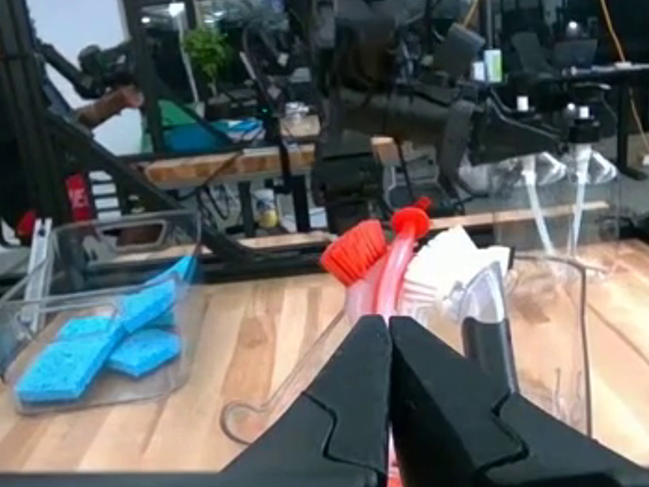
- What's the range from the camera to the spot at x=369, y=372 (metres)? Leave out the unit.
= 0.081
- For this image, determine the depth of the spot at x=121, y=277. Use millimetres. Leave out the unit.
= 770
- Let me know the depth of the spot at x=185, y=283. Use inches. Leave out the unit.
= 24.1
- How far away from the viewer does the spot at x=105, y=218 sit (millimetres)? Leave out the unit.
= 741
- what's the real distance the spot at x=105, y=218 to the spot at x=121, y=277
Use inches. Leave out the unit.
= 3.2
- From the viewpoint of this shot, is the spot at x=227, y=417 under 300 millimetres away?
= no
